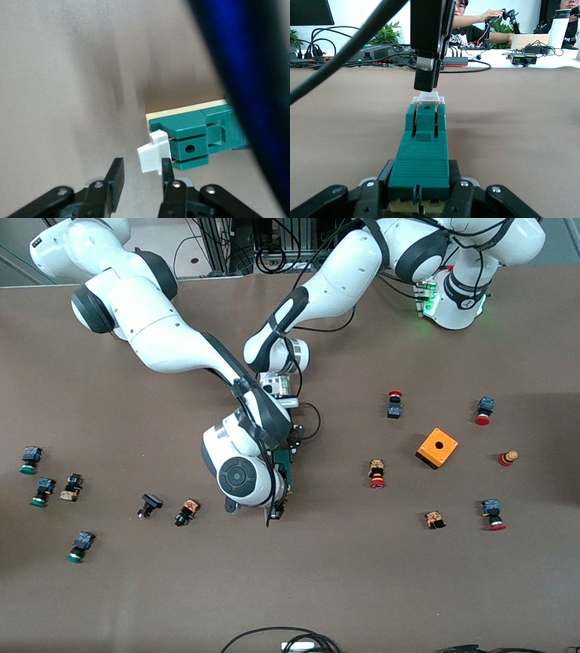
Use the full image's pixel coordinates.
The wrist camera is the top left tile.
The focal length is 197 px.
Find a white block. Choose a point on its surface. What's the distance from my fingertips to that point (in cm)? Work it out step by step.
Where the fingertips would meet: at (142, 169), depth: about 16.4 cm
White block: at (155, 157), depth: about 16.0 cm
Ahead = object depth - fingertip depth = 16.0 - 16.4 = -0.4 cm
Right of the fingertips: about 1.1 cm
Down from the fingertips: about -1.1 cm
Straight-line distance = sqrt(ahead^2 + right^2 + down^2) = sqrt((-0.4)^2 + 1.1^2 + (-1.1)^2) = 1.6 cm
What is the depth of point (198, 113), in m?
0.19
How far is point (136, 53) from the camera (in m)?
0.18
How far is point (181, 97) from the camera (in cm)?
20.4
